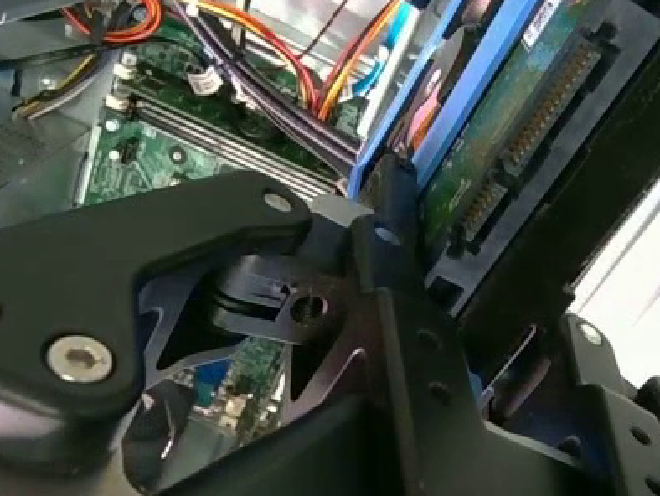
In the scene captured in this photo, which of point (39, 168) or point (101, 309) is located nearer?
point (101, 309)

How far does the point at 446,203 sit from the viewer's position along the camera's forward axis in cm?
12.9

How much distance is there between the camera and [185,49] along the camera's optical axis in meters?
0.40

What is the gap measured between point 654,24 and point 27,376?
0.311ft

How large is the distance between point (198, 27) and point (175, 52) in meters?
0.09

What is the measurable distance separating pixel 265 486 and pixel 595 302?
428 mm

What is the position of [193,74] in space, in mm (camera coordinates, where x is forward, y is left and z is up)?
(391, 77, 99)

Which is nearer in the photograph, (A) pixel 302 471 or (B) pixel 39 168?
(A) pixel 302 471

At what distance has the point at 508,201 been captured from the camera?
113mm

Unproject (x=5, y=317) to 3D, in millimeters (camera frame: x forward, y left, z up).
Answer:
(72, 33, -7)

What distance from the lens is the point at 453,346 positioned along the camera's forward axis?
3.65 inches

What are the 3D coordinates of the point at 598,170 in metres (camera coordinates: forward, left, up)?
(0.106, -0.044, 0.013)

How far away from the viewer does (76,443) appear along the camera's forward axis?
68 mm

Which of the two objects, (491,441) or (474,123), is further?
(474,123)

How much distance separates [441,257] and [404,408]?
0.156 ft

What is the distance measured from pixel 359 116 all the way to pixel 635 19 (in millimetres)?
259

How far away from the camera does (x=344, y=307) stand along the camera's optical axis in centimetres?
11.3

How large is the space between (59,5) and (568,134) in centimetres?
27.2

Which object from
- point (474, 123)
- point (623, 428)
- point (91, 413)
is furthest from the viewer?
point (474, 123)

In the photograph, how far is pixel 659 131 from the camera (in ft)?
0.33

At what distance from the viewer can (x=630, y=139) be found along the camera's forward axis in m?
0.10

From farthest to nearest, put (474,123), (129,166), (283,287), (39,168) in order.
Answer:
1. (129,166)
2. (39,168)
3. (474,123)
4. (283,287)

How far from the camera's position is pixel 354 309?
0.339 ft
